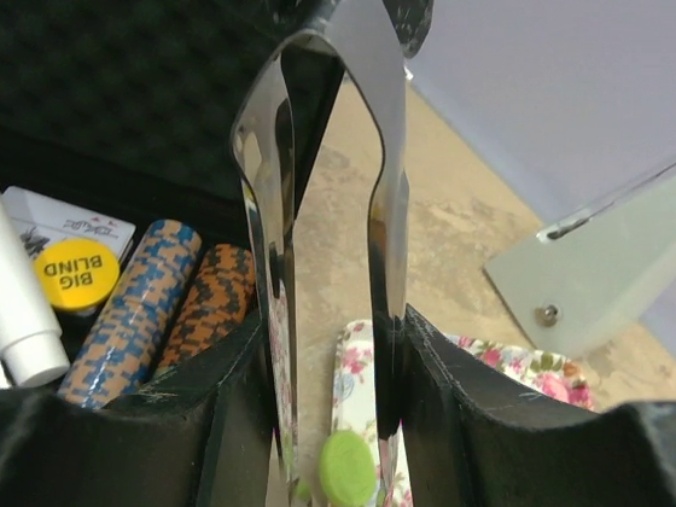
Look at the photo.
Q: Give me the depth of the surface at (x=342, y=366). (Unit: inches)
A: Approx. 13.5 in
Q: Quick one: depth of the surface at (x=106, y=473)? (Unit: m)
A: Approx. 0.044 m
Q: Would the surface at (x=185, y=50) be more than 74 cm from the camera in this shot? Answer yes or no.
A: No
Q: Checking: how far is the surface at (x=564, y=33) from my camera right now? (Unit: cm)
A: Approx. 48.0 cm
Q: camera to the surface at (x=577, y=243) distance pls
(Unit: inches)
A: Approx. 14.3 in
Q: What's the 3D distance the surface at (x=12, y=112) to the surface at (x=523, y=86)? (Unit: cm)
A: Approx. 49.0 cm
